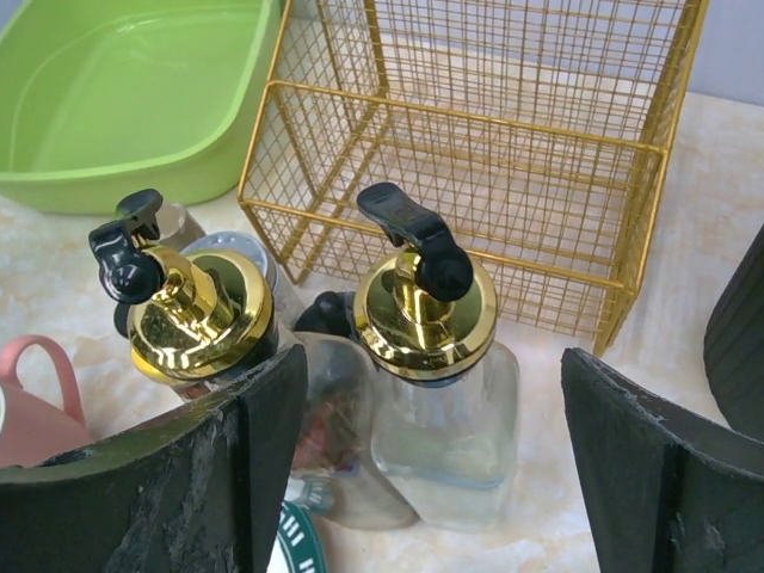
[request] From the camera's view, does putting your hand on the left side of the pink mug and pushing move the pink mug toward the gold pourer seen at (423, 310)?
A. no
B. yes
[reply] B. yes
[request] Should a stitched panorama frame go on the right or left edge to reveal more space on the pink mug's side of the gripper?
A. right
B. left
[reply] B. left
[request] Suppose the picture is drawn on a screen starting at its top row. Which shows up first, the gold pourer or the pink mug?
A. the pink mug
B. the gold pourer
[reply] B. the gold pourer
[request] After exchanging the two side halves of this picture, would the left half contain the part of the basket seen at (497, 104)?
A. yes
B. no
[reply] A. yes
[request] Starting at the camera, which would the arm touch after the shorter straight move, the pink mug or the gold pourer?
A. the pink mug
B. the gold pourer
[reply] B. the gold pourer
